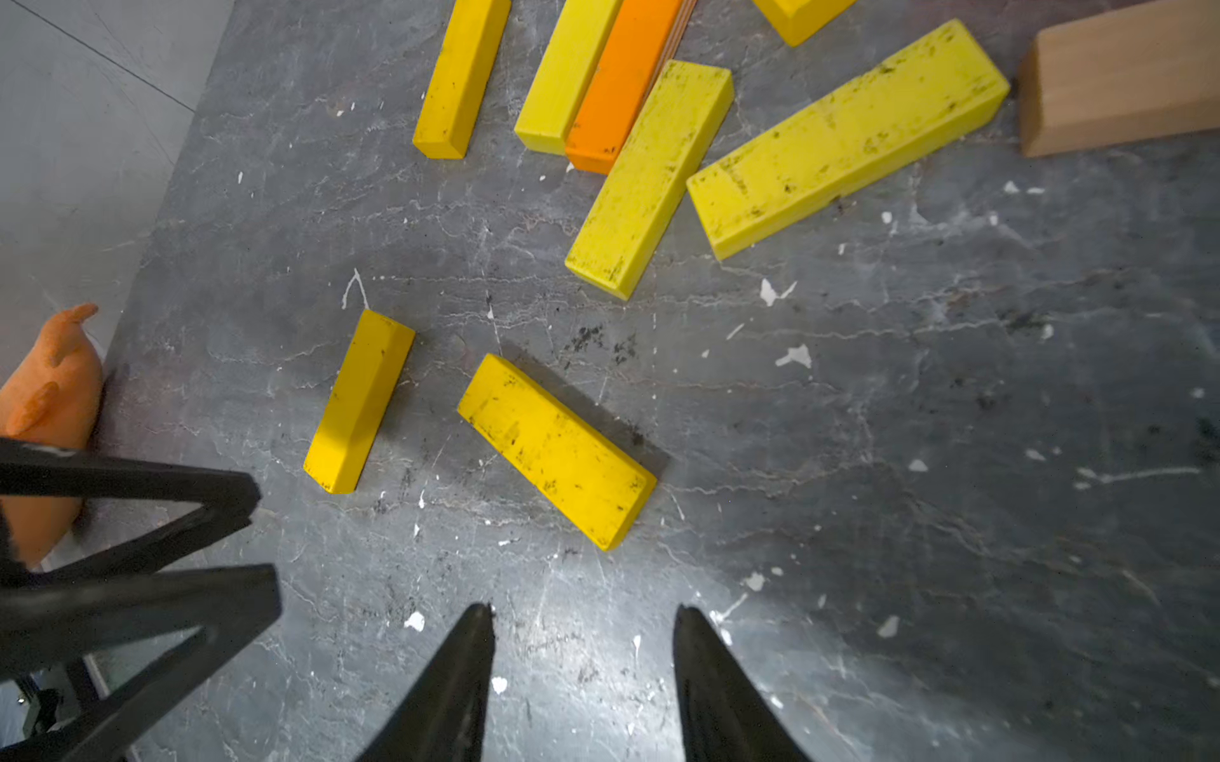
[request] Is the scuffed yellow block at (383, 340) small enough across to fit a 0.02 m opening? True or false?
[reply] False
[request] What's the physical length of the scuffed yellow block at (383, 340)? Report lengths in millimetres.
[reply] About 90 mm
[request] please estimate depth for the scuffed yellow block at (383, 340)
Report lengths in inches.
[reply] About 8.7 in
